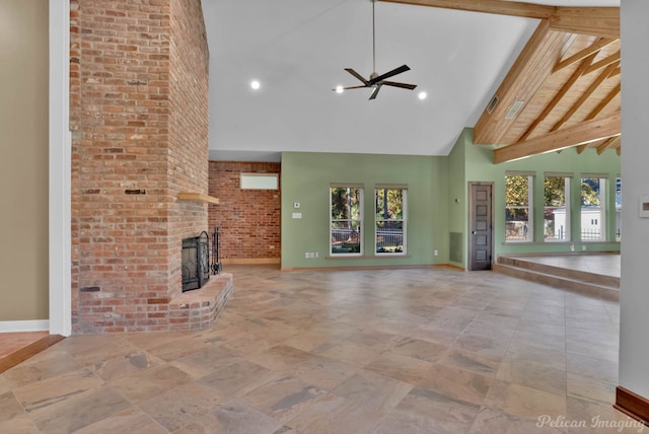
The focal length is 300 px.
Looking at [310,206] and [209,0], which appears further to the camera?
[310,206]

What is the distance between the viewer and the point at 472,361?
2521mm

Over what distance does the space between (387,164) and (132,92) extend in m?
5.54

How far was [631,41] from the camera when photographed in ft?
6.21

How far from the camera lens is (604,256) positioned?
737 cm

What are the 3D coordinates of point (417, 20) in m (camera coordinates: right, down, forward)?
(1.52, -3.22, 4.93)

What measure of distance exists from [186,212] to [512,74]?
6.38m

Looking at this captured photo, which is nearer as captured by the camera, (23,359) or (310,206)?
(23,359)

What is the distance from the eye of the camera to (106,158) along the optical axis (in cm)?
309

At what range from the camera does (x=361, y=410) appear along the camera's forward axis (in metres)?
1.87

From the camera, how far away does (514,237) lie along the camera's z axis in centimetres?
751

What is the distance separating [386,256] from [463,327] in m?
4.00

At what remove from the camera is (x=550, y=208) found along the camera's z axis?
7703mm

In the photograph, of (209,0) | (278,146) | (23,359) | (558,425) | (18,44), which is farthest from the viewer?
(278,146)

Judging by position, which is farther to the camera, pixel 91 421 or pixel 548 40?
pixel 548 40

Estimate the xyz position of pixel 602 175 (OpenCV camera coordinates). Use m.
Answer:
(7.30, -1.08, 7.87)

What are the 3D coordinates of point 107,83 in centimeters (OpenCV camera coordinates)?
(-224, -138, 310)

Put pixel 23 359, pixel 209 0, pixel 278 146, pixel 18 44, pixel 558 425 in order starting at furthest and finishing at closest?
1. pixel 278 146
2. pixel 209 0
3. pixel 18 44
4. pixel 23 359
5. pixel 558 425

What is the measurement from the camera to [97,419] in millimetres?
1766

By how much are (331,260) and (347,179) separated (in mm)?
1955

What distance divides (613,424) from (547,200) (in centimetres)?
737

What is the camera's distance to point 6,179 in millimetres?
3008

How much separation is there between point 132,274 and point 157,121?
1.62 meters
